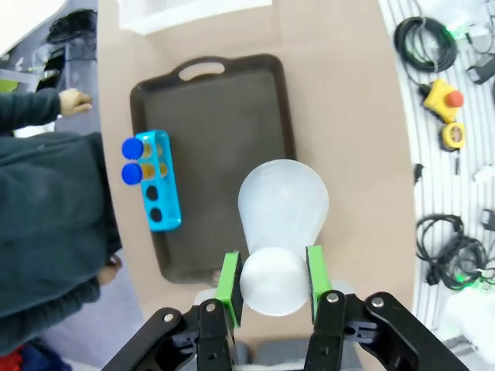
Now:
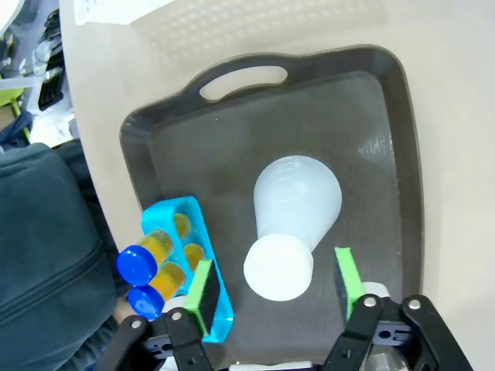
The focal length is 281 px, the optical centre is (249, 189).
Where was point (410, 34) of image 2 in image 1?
[295, 49]
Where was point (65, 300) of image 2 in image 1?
[63, 204]
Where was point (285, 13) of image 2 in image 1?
[229, 38]
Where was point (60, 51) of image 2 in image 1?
[59, 55]
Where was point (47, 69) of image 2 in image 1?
[45, 70]
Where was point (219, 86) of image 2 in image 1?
[189, 72]
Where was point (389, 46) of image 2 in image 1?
[278, 56]
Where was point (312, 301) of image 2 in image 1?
[232, 208]
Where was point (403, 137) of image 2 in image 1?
[283, 100]
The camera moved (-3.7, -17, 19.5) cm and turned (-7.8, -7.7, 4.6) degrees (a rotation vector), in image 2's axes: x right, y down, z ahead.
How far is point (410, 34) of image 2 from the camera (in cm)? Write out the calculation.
Same point in image 1: (295, 49)
Lens distortion: too large to triangulate
Depth ~ 20.6 cm
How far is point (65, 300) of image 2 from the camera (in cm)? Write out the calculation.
Same point in image 1: (63, 204)
Lens distortion: too large to triangulate
Depth ~ 31.6 cm
